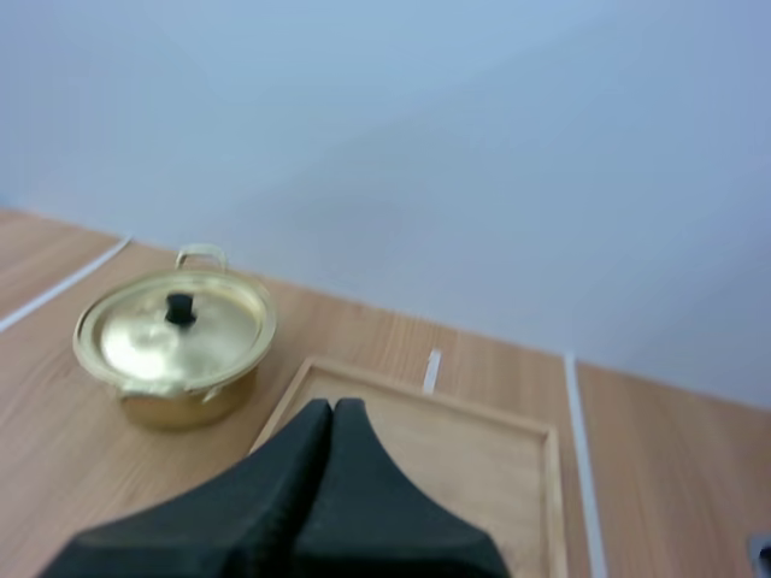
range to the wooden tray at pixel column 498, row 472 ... 34.9 cm
